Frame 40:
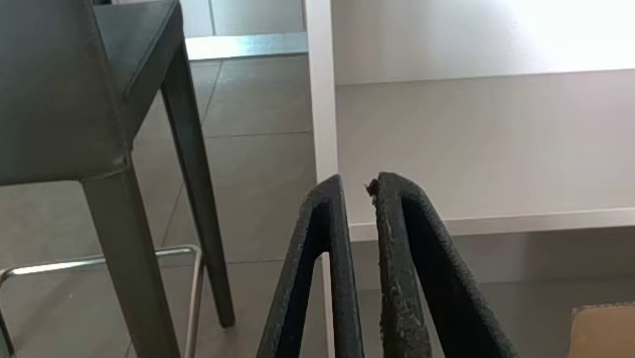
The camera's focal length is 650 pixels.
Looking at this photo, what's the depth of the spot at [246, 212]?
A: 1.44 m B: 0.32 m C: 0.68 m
A
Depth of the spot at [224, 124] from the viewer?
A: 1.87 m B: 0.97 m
A
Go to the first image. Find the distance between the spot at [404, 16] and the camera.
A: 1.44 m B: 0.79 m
B
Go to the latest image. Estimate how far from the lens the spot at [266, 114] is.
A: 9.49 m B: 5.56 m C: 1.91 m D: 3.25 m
C
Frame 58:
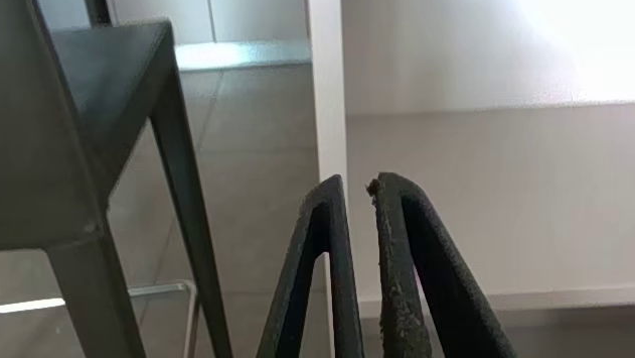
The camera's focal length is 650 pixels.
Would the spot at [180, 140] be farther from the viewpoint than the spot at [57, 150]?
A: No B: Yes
B
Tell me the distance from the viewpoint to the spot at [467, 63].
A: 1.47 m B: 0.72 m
B
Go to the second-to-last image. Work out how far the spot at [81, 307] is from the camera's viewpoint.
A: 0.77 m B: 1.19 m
B
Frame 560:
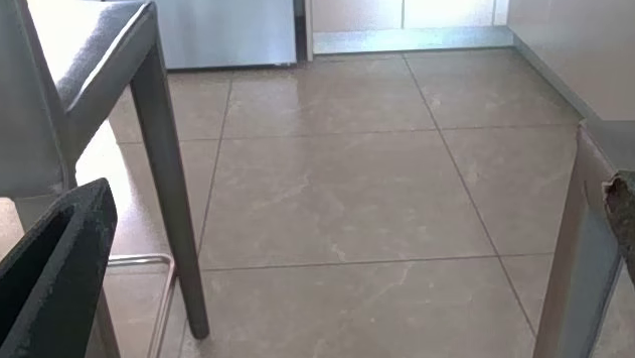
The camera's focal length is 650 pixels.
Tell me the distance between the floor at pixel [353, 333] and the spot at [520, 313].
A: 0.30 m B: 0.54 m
A
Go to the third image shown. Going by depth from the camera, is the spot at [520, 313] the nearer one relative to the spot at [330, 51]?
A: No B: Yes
B
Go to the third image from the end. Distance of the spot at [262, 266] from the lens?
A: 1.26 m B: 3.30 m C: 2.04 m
A
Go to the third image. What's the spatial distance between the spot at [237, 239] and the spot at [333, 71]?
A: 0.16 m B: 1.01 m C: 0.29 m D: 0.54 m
B
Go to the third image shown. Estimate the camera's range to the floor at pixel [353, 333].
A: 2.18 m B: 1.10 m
B
